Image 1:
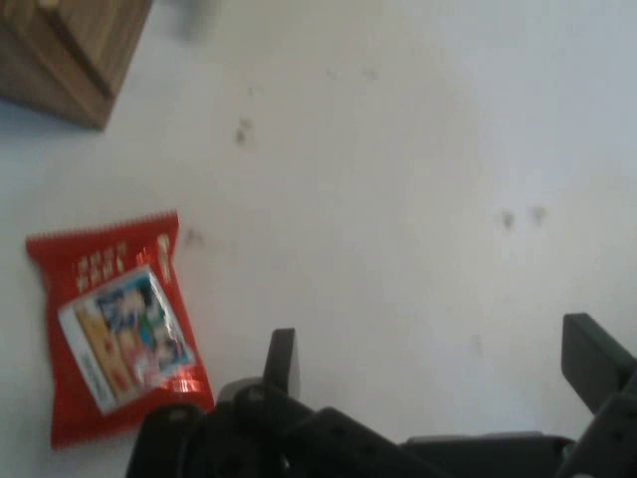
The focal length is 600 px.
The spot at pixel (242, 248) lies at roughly 37.3 centimetres from the camera.
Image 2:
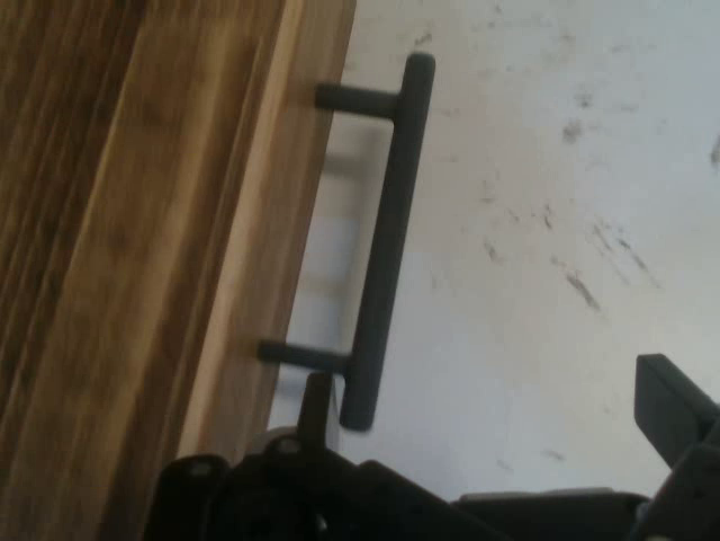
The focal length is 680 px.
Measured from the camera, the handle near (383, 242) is 30.5 centimetres away.
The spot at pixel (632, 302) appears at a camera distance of 36.1 centimetres.
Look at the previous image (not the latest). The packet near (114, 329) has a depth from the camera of 34.1 centimetres.
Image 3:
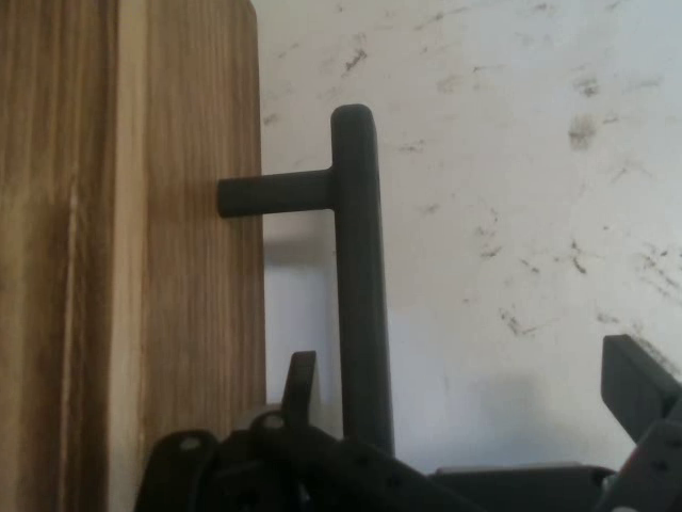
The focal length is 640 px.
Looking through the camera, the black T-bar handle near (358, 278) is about 20.2 centimetres away.
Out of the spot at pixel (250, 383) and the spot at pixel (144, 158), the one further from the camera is the spot at pixel (250, 383).
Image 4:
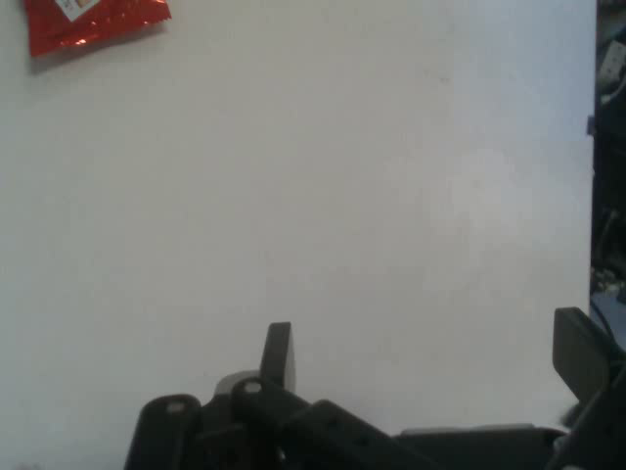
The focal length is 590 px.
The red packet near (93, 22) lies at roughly 37.2 centimetres from the camera.
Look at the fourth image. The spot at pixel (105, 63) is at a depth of 38.8 centimetres.
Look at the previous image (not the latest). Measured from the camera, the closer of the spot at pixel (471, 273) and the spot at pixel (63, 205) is the spot at pixel (63, 205).
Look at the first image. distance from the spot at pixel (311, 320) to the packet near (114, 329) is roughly 11.3 centimetres
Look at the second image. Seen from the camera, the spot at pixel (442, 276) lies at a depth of 37.3 centimetres.
